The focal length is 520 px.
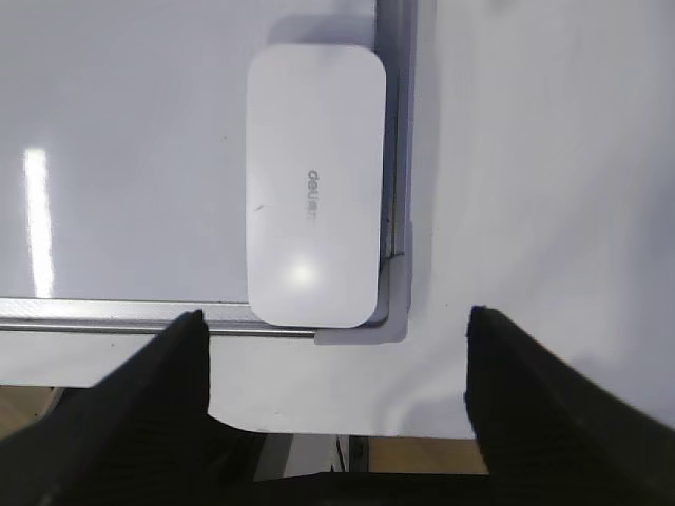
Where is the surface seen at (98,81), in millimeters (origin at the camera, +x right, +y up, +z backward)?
(-123, 77, -265)

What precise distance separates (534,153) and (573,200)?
3.3 cm

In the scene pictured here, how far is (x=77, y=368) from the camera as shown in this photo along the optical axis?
0.296m

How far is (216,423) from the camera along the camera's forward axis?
0.300 metres

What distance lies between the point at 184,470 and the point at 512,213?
0.708 ft

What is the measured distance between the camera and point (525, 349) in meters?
0.097

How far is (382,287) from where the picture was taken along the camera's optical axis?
263 millimetres

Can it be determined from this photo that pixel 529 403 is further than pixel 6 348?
No

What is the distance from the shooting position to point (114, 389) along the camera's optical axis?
0.085 meters

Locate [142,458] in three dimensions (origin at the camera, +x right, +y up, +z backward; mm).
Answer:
(-32, -36, -84)

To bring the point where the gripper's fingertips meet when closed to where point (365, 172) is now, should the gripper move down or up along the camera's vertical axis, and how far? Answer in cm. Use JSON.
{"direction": "up", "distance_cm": 5.4}

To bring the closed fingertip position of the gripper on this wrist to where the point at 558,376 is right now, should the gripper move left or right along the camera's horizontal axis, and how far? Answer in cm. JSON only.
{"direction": "right", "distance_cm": 3.8}

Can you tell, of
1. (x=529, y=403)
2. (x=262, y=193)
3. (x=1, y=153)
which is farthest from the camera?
(x=1, y=153)

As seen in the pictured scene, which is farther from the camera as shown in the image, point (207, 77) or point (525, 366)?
point (207, 77)

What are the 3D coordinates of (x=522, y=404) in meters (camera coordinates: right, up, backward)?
(0.031, -0.029, -0.090)

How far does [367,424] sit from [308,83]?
19.0cm

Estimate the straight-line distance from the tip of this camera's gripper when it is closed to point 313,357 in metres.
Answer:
0.176

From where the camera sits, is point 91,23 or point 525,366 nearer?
point 525,366

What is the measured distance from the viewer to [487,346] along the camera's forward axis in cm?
10.4

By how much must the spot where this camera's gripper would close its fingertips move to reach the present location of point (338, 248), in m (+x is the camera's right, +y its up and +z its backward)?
(0.000, 0.019, -0.119)

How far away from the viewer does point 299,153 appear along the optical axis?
0.235m

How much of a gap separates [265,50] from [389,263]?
0.118 meters

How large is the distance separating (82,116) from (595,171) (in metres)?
0.265

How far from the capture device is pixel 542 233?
27.4 centimetres

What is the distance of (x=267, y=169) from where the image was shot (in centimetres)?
23.5

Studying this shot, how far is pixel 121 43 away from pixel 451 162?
0.584 ft

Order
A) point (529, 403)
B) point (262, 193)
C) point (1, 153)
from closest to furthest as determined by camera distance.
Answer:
point (529, 403), point (262, 193), point (1, 153)
